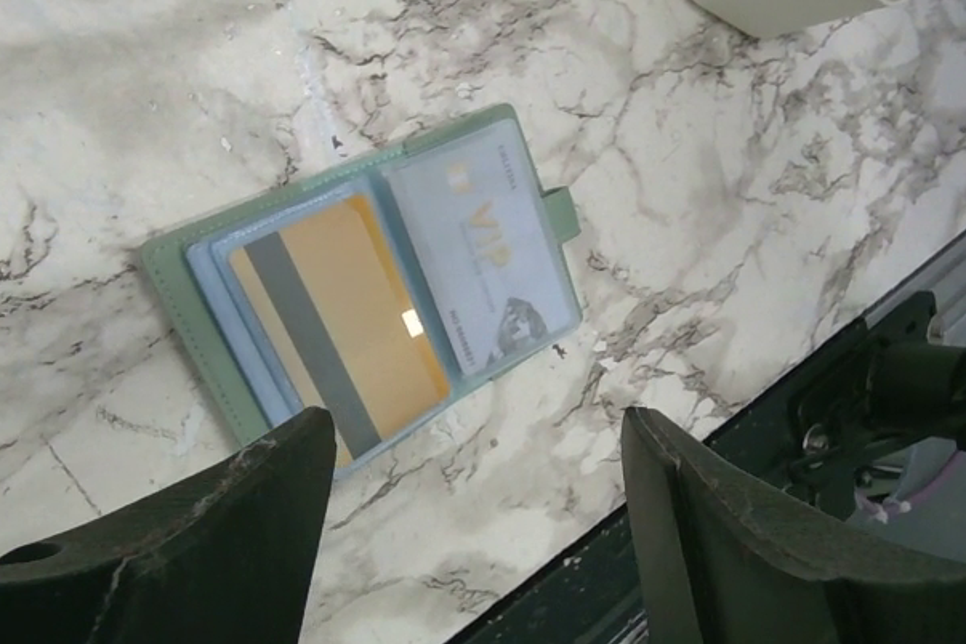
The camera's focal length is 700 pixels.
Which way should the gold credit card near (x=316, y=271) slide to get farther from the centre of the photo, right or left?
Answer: left
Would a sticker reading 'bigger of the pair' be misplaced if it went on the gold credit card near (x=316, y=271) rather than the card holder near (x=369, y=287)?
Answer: yes
